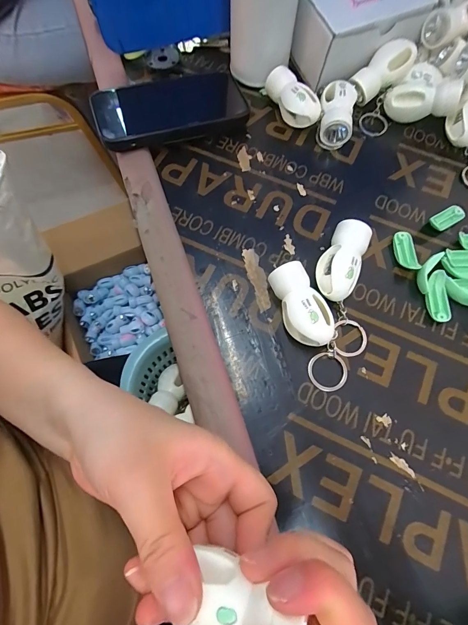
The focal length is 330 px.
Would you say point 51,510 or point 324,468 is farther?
point 51,510

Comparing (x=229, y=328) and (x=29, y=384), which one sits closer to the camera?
(x=29, y=384)

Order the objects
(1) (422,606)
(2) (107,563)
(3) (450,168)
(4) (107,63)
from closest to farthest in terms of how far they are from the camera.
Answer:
(1) (422,606), (2) (107,563), (3) (450,168), (4) (107,63)

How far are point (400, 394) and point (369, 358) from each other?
34 millimetres

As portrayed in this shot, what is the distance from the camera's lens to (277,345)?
0.261 m

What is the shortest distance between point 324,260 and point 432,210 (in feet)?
0.420

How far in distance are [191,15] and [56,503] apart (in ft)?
1.625

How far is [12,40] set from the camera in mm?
682

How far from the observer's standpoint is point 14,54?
2.304 ft

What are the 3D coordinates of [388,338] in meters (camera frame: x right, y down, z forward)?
(0.125, 0.021, 0.264)

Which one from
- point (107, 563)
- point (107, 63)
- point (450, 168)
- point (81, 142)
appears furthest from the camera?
point (81, 142)

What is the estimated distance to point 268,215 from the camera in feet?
1.003

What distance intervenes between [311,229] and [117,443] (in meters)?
0.237

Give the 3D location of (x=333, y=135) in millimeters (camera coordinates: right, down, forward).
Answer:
(98, -174, 323)

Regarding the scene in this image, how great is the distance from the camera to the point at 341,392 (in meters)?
0.249

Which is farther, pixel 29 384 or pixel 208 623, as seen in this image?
pixel 29 384

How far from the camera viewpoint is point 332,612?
11.4 cm

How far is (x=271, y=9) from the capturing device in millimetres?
306

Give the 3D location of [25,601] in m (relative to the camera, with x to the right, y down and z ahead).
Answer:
(-0.147, 0.203, 0.229)

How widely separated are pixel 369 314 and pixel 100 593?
0.985 feet

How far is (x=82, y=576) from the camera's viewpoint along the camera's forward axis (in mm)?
248

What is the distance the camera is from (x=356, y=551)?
0.699 feet
